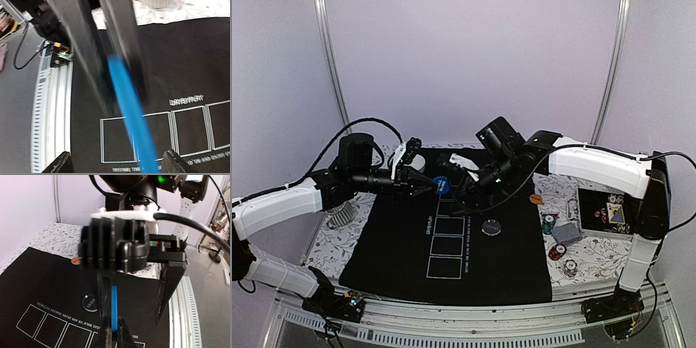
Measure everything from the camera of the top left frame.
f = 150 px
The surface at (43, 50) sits 46.2 cm from the camera.
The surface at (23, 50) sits 50.3 cm from the camera.
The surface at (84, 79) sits 37.1 cm from the camera.
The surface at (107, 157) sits 28.7 cm from the camera.
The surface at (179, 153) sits 25.3 cm from the camera.
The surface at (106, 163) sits 28.3 cm from the camera.
